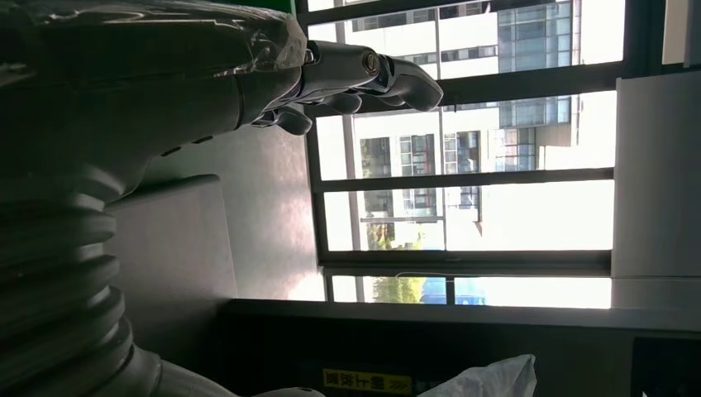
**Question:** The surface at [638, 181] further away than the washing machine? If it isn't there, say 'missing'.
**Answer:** missing

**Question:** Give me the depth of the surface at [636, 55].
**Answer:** I'd say 185.6 cm.

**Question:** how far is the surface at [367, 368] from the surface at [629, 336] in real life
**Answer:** Somewhere around 20.3 cm.

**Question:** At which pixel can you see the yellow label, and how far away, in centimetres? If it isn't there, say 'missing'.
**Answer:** [366, 381], 31.8 cm

